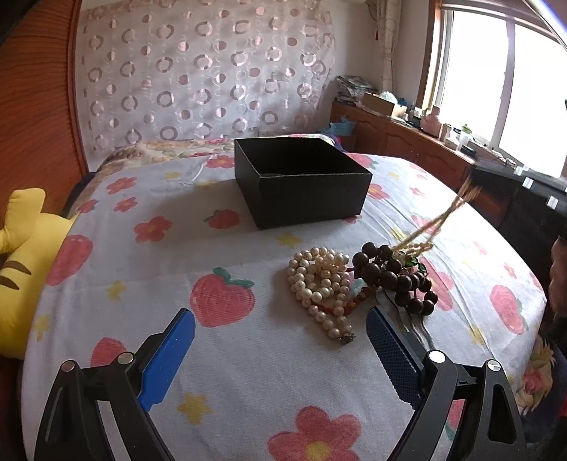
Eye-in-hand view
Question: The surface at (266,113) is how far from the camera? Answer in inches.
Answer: about 76.7 in

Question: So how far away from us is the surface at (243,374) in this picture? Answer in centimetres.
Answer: about 11.8 cm

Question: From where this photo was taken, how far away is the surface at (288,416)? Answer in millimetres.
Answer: about 100 mm

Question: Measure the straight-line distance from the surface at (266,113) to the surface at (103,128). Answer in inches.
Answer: about 59.3 in

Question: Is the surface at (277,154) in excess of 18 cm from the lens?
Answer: yep

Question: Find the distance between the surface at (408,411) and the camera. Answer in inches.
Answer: about 3.9 in

